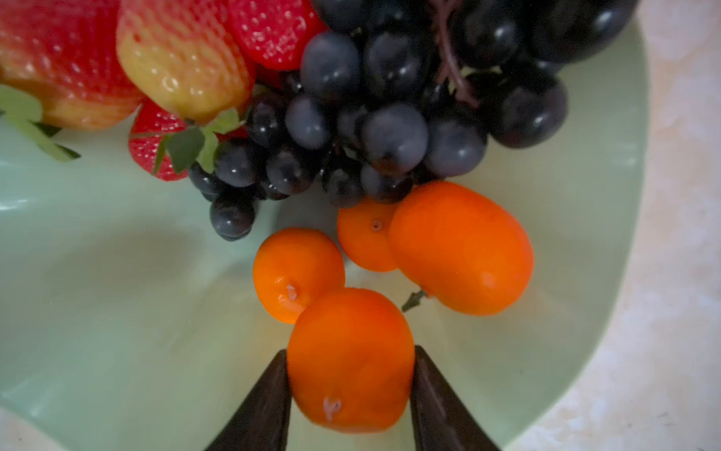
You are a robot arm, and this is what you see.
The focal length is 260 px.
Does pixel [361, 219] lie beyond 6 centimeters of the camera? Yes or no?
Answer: Yes
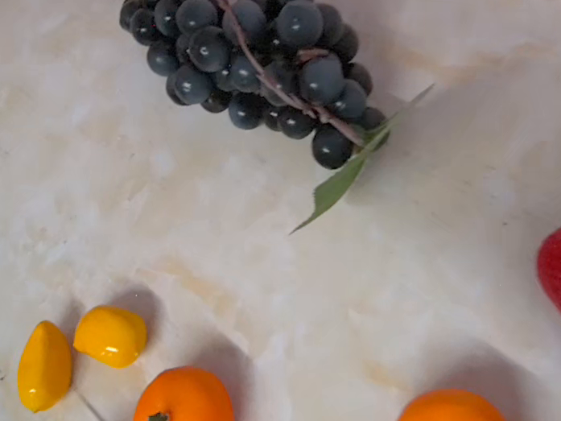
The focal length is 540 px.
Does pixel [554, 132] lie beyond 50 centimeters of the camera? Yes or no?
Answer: No
